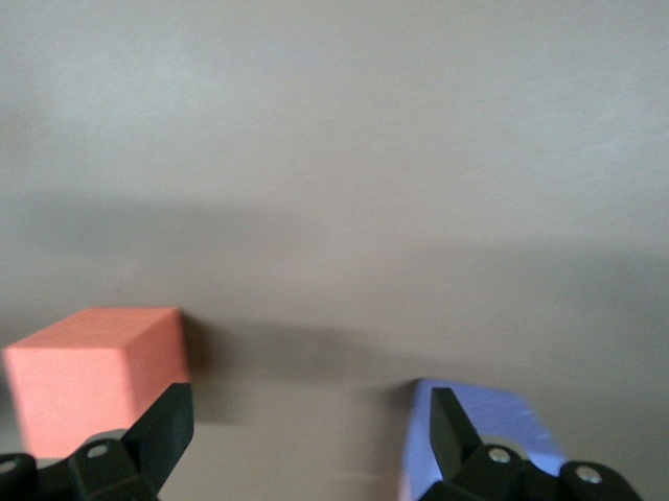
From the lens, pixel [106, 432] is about 0.198 m away.
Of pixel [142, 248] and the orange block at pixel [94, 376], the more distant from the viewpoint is pixel [142, 248].
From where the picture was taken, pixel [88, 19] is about 0.220 m away.
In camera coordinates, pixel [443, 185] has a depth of 0.223 m.
